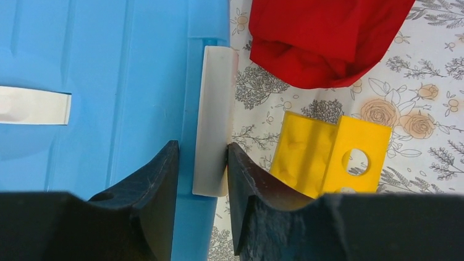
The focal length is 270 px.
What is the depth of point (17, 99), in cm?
17.2
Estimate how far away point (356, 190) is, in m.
0.21
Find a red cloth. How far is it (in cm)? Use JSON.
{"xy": [330, 10], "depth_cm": 26.6}
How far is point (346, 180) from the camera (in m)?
0.21
